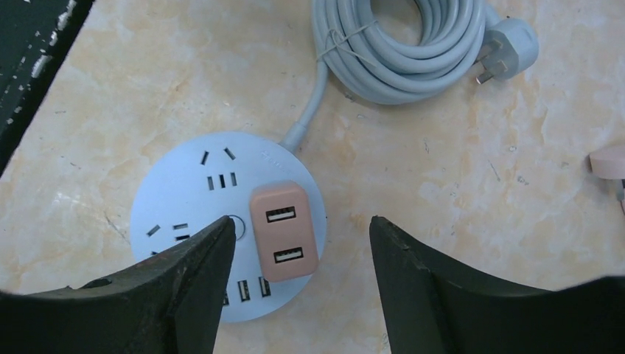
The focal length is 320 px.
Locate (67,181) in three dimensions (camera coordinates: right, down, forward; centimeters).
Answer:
(-14.8, 0.2, 19.0)

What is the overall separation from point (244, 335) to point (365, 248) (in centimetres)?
9.9

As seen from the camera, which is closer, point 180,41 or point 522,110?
point 180,41

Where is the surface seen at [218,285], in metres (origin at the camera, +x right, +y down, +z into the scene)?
(-0.036, 0.040, 0.120)

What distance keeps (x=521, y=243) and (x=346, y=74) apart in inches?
7.22

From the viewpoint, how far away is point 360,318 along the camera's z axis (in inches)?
8.70

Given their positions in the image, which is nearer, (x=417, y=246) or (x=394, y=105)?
(x=417, y=246)

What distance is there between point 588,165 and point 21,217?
393 mm

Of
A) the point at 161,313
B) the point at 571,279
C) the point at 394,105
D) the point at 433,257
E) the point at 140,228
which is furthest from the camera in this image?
the point at 571,279

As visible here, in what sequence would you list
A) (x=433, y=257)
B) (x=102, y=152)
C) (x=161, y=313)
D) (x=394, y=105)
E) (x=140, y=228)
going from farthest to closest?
1. (x=394, y=105)
2. (x=102, y=152)
3. (x=140, y=228)
4. (x=433, y=257)
5. (x=161, y=313)

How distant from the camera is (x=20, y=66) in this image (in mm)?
183

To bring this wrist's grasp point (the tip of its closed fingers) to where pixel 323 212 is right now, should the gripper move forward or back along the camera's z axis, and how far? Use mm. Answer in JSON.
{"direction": "forward", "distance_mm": 35}

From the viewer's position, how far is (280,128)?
20.9cm

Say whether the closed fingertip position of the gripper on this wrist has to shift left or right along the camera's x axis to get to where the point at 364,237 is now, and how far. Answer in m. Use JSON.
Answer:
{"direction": "right", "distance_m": 0.039}

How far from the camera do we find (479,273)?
3.32 inches

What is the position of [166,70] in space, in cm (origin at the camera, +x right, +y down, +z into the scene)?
(-9.0, -6.7, 19.6)

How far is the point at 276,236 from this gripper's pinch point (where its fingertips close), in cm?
1.8

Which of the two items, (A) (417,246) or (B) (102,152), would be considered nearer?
(A) (417,246)

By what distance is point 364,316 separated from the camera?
0.22 meters

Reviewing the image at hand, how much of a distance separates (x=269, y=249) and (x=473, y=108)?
0.18 metres

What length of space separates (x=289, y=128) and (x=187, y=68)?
0.07m

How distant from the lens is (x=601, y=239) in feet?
0.82

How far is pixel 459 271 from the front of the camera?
0.08 m

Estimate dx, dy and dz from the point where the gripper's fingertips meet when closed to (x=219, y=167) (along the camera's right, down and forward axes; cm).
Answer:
(-4.7, -2.7, 2.6)

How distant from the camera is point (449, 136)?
0.23 meters

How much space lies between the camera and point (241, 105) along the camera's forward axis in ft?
0.67

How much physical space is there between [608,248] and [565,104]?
0.12m
